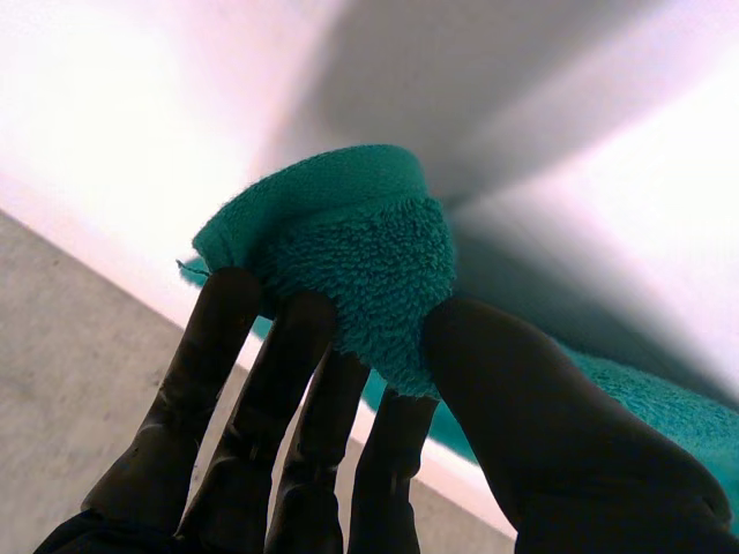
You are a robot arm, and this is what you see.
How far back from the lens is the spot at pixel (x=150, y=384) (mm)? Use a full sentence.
The image puts the spot at pixel (x=150, y=384) at a depth of 589 millimeters.
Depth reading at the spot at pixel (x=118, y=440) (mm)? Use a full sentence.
The z-distance from the camera to the spot at pixel (x=118, y=440) is 556 millimeters.
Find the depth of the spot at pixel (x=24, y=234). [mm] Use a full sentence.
The spot at pixel (x=24, y=234) appears at a camera distance of 553 millimeters.
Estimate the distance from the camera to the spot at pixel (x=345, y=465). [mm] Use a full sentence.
The estimated depth of the spot at pixel (x=345, y=465) from the camera is 705 millimeters.
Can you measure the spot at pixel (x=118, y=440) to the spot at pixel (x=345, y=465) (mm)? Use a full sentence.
A straight line from the spot at pixel (x=118, y=440) to the spot at pixel (x=345, y=465) would be 323 millimeters long.
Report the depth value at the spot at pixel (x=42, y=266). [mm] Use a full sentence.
From where the picture was taken, the spot at pixel (x=42, y=266) is about 555 millimeters away.
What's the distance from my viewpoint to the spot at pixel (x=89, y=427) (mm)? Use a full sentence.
From the viewpoint of this photo, the spot at pixel (x=89, y=427) is 543 millimeters away.
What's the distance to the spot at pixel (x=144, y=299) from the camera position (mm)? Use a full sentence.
The distance between the camera and the spot at pixel (x=144, y=299) comes out to 583 millimeters.
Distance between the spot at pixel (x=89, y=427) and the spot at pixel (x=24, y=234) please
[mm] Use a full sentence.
The 3D distance between the spot at pixel (x=89, y=427) and the spot at pixel (x=24, y=234) comes to 249 millimeters.
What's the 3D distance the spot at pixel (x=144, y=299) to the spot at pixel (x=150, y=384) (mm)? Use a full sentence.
Measured in 3D, the distance from the spot at pixel (x=144, y=299) to the spot at pixel (x=150, y=384) is 112 millimeters.
